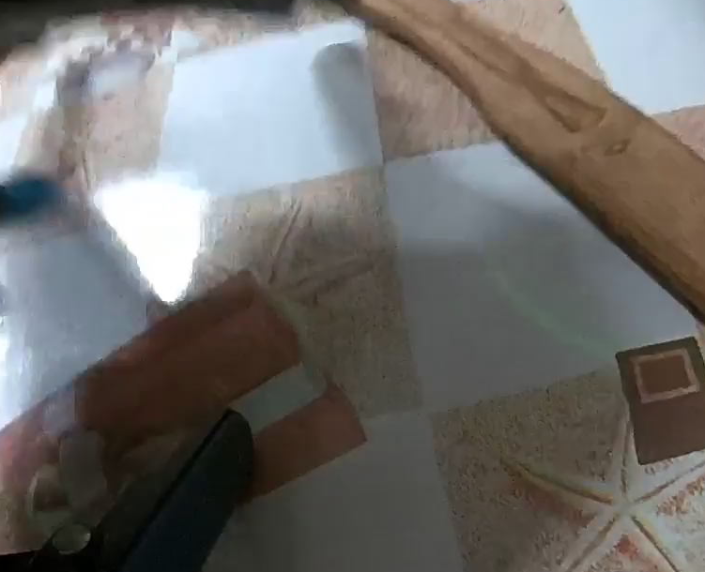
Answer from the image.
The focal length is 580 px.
Which would the camera see as farther away: pixel (329, 135) or pixel (527, 532)? Pixel (329, 135)
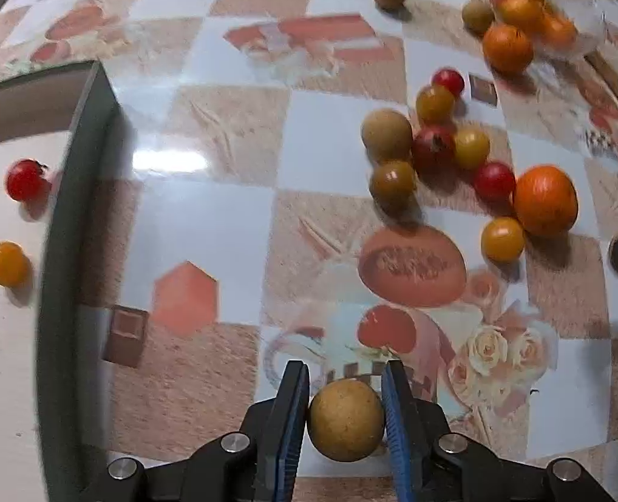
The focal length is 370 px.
Which would the camera see as farther away: pixel (286, 447) or pixel (567, 112)? Pixel (567, 112)
